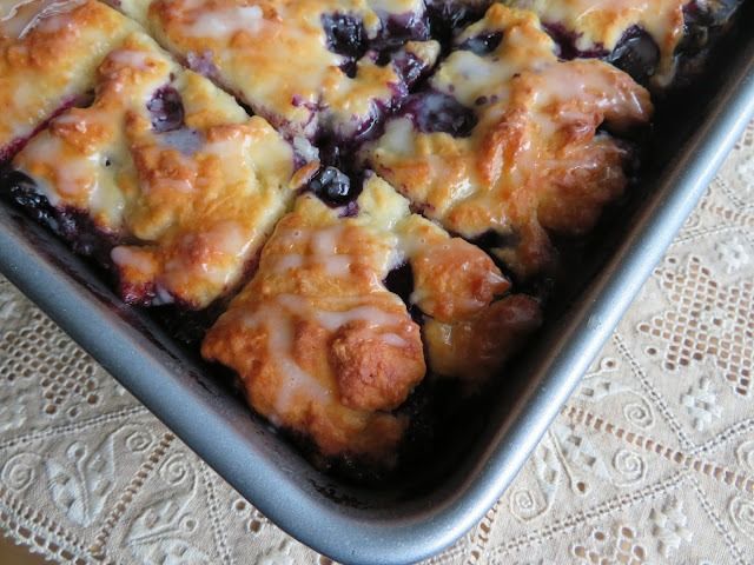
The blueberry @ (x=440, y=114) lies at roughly 31.0 cm from the camera.
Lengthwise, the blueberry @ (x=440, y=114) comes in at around 1.8 cm.
